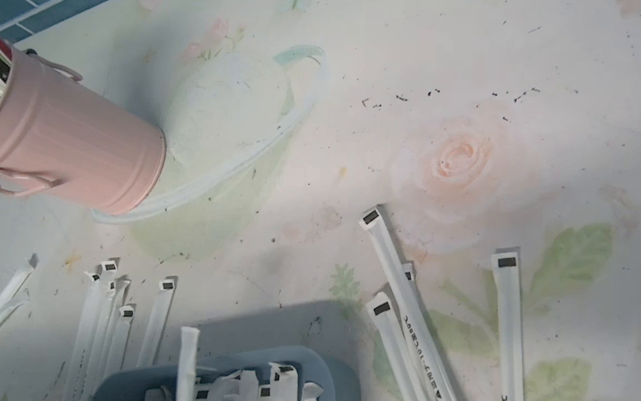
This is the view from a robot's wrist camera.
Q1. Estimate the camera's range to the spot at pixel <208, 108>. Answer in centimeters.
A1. Looks like 40.5 cm.

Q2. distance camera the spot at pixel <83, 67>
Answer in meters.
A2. That's 0.570 m.

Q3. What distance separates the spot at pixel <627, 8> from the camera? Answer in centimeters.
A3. 21.5 cm, roughly.

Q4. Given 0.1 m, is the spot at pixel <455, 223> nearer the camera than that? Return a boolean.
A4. False

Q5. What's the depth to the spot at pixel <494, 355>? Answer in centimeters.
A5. Looks like 19.4 cm.

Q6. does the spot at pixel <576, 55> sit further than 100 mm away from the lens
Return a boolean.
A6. True

